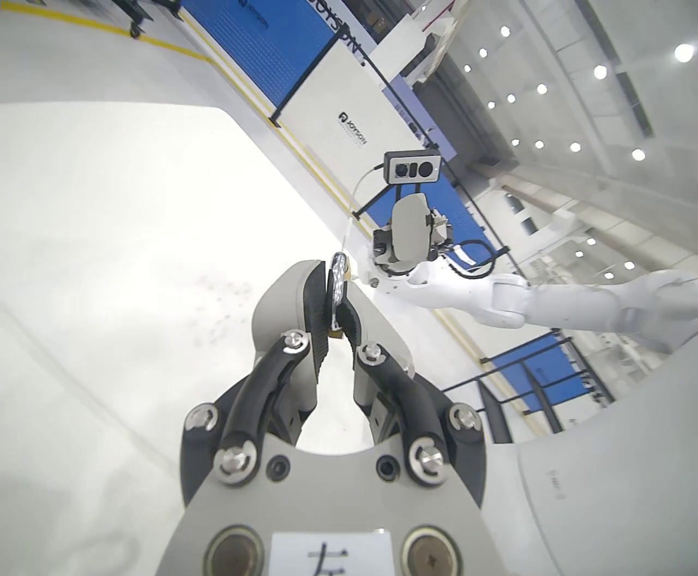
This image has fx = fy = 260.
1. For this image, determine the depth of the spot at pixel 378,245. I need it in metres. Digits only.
0.28
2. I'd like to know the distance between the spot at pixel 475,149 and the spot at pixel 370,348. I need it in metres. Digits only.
7.78
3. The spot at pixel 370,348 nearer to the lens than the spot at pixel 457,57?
yes
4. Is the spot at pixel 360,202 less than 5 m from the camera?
yes
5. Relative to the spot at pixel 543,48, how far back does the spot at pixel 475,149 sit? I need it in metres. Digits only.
2.24
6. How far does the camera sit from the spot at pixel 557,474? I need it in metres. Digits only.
0.33
